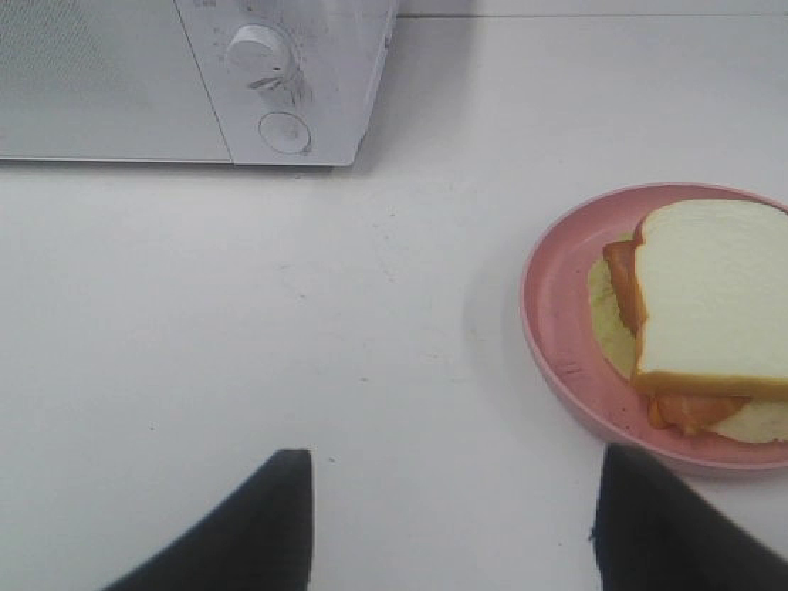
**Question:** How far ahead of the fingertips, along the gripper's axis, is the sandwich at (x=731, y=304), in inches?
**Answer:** Moving straight along its axis, the tool tip reaches the level of the sandwich at (x=731, y=304) after 10 in.

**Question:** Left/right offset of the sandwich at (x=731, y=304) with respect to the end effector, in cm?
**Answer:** Laterally, the sandwich at (x=731, y=304) lies away from the gripper tips by 15 cm to the right.

